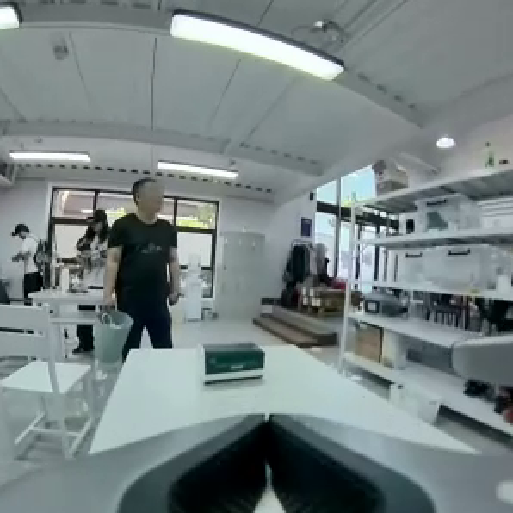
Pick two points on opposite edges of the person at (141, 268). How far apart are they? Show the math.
True span ≈ 48.7 cm
Edge pixels: (107, 268), (179, 268)
Apparent span = 179 − 107 = 72 px
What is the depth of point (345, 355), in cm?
264.3
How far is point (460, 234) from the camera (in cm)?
154.3
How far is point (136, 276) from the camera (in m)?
1.581
